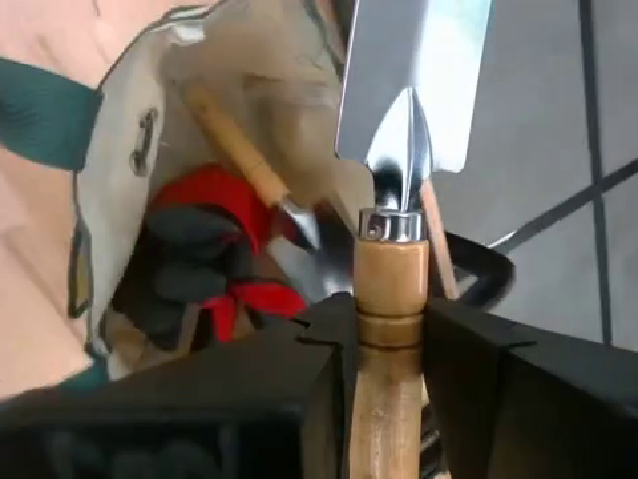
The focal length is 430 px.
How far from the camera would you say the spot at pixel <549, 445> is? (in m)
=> approx. 0.051 m
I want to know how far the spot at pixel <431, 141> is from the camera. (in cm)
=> approx. 9.7 cm
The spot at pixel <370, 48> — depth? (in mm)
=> approx. 94 mm
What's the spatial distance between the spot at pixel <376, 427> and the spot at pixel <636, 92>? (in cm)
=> approx. 209.8 cm
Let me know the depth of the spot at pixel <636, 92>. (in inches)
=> approx. 64.8 in
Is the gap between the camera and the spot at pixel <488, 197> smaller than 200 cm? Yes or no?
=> yes
